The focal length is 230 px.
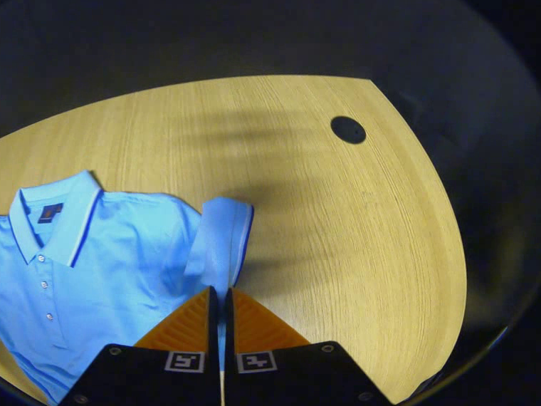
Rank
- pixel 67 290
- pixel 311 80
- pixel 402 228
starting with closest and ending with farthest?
pixel 67 290
pixel 402 228
pixel 311 80

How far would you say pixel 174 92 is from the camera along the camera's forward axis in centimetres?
27.7

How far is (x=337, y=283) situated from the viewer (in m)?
0.204

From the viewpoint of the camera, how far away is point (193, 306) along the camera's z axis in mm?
111

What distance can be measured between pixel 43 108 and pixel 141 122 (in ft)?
0.728

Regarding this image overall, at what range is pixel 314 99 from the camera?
303 mm

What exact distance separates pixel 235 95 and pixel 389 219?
0.270 metres

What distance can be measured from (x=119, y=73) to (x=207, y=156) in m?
0.211

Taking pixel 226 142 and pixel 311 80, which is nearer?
pixel 226 142

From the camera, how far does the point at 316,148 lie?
26.4 centimetres

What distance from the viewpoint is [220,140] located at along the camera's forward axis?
0.251 meters

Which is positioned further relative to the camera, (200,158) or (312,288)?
(200,158)

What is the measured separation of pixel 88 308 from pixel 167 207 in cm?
15.3

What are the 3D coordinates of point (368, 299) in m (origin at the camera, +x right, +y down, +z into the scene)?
(0.106, 0.110, 0.200)

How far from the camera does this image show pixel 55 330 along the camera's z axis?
12.4 cm

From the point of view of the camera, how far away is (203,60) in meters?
0.257

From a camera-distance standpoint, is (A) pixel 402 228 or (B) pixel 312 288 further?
(A) pixel 402 228

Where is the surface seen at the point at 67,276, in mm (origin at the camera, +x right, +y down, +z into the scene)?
(-206, 96, 157)

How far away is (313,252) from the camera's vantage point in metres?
0.214

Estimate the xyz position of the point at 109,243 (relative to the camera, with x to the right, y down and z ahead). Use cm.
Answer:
(-15.9, 5.0, 18.4)

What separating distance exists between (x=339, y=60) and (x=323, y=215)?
0.296 m

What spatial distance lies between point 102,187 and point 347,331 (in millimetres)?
317

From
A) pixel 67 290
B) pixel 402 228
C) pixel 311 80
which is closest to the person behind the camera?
pixel 67 290
